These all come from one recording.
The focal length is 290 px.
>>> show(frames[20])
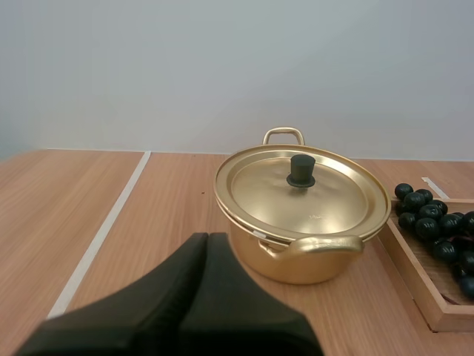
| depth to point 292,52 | 41.1 cm |
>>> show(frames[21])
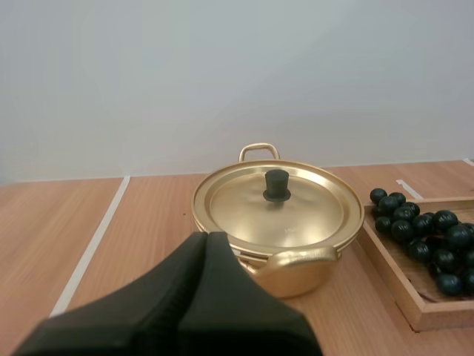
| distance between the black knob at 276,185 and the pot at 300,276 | 8.4 cm |
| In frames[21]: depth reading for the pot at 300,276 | 24.6 cm |
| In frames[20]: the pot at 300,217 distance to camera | 24.6 cm |
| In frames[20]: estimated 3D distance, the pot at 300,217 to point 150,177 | 26.0 cm |
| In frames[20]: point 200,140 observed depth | 48.5 cm |
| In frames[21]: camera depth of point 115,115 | 44.2 cm |
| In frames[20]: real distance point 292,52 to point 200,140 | 19.8 cm |
